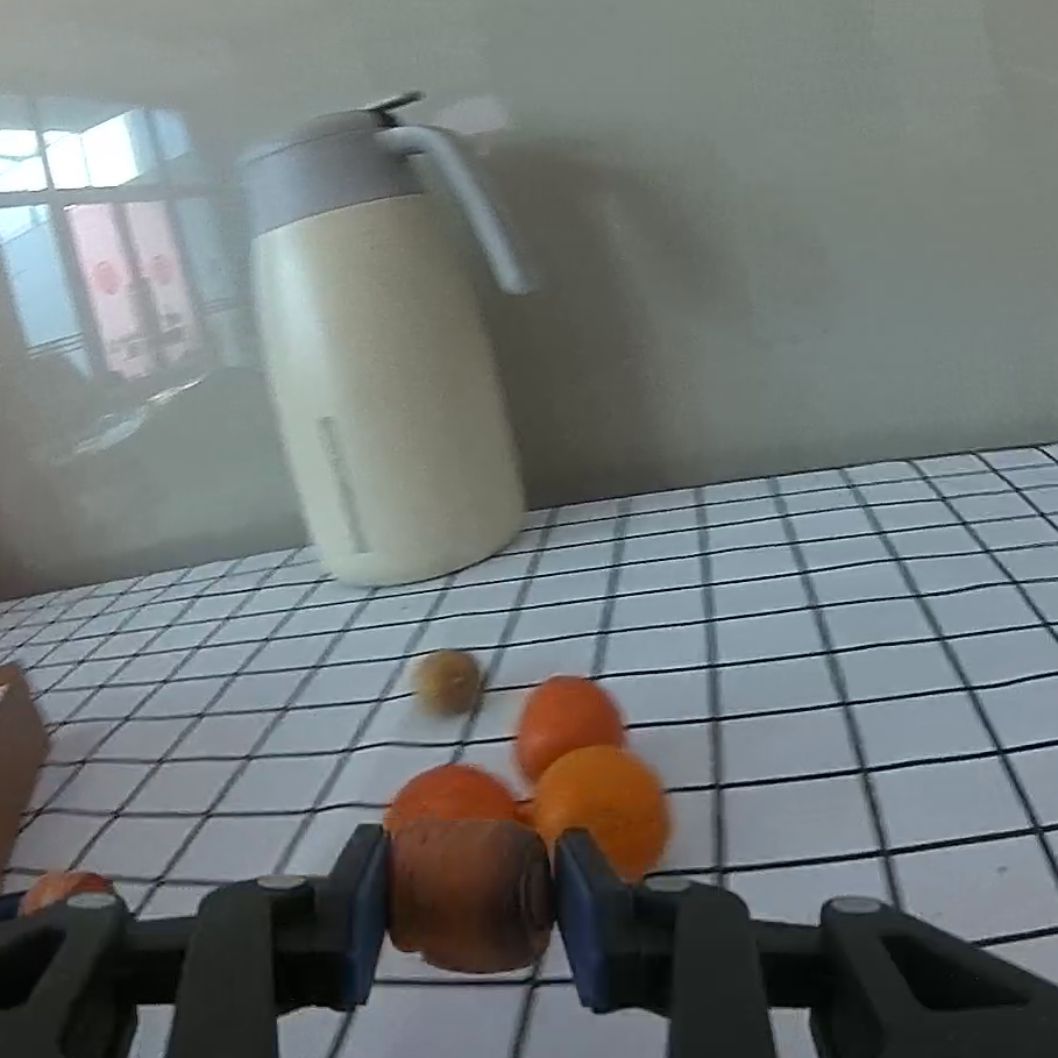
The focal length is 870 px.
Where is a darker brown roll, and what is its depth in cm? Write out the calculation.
Pixel: (471, 882)
Edges: (469, 972), (472, 820)
Size in pixels = √((472 − 469)² + (972 − 820)²) = 152 px
True size ≈ 2.4 cm
Depth = focal length × true size ÷ size in pixels = 870 × 2.4 ÷ 152 = 13.7 cm
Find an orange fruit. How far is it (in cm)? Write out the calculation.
Pixel: (595, 788)
Edges: (540, 777), (668, 833)
Size in pixels = √((668 − 540)² + (833 − 777)²) = 140 px
True size ≈ 3.7 cm
Depth = focal length × true size ÷ size in pixels = 870 × 3.7 ÷ 140 = 23.0 cm
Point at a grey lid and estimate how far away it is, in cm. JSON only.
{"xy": [335, 163], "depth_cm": 40.8}
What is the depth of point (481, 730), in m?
0.329
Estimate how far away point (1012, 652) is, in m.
0.282
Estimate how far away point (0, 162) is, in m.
0.563
